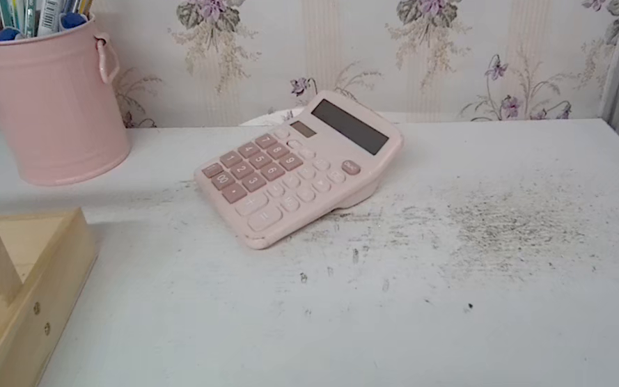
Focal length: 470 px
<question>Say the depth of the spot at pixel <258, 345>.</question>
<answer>0.27 meters</answer>
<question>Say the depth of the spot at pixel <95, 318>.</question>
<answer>0.30 meters</answer>
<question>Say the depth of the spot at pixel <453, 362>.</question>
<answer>0.25 meters</answer>
